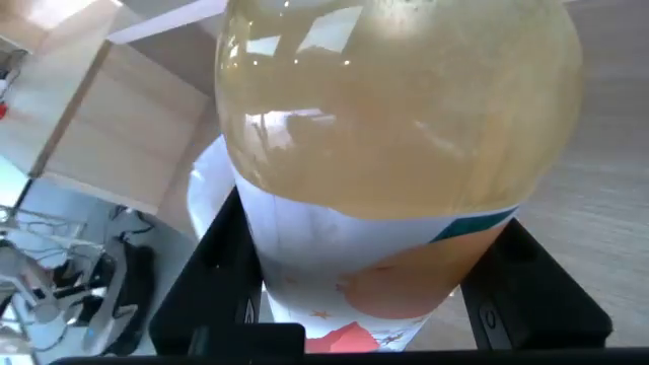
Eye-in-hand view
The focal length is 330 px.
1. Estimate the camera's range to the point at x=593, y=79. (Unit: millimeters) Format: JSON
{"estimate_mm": 324}
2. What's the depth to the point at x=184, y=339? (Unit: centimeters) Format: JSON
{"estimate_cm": 6.5}
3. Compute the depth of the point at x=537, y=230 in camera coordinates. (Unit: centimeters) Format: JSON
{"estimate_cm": 31.1}
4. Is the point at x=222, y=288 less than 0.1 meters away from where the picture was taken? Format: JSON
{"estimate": true}
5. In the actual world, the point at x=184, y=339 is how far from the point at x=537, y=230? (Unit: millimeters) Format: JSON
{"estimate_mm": 339}
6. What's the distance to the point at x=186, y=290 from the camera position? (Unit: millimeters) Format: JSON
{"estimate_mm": 75}
